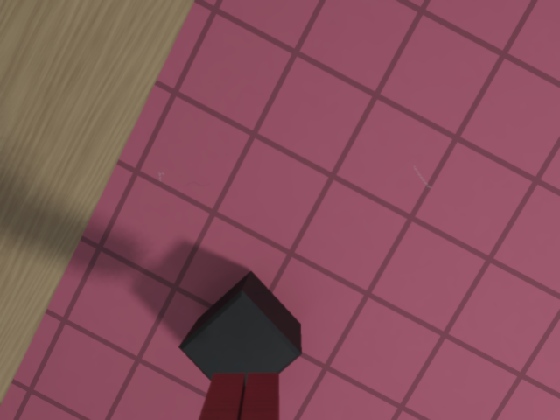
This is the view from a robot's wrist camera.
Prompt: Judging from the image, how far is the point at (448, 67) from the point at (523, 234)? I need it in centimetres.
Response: 7.7 cm

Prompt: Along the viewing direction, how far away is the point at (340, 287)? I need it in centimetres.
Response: 16.8 cm

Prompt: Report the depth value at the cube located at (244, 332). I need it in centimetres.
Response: 13.8 cm

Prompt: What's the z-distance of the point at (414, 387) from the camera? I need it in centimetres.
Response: 17.1 cm

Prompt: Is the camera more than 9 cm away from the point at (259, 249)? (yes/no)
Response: yes

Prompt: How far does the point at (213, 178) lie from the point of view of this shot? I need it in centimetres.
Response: 16.6 cm

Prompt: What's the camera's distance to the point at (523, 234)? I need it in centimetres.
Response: 16.3 cm

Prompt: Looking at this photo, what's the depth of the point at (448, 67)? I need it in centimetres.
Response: 15.9 cm

